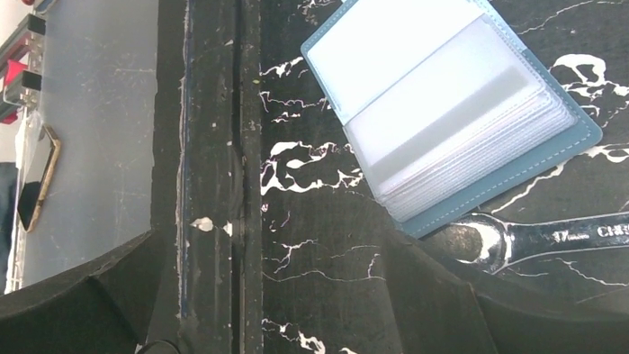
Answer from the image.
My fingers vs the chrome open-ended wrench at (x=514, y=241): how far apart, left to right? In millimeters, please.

right: 118 millimeters

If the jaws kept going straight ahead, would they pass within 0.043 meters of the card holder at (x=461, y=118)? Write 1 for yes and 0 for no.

0

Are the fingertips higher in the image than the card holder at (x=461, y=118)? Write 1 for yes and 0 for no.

0

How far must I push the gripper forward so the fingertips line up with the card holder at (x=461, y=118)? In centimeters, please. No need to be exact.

~7 centimeters

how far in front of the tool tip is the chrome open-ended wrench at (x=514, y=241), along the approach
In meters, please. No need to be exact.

~0.02 meters

